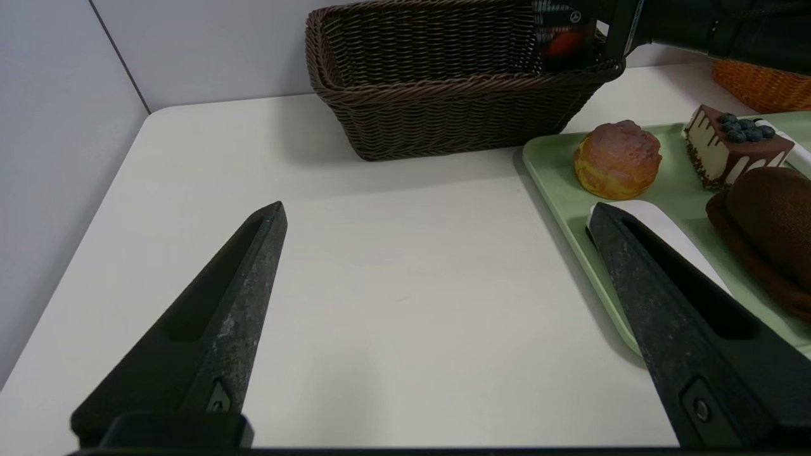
Prompt: Imagine someone sliding the cake slice over to the dark basket at (474, 108). Right or left, in the image?
Response: left

Prompt: With the gripper camera view in mind, would the bun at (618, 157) be narrower than 4 cm?
Response: no

Prompt: Which direction, right or left, would a robot push the bun to get it to the dark basket at (474, 108)?
Response: left

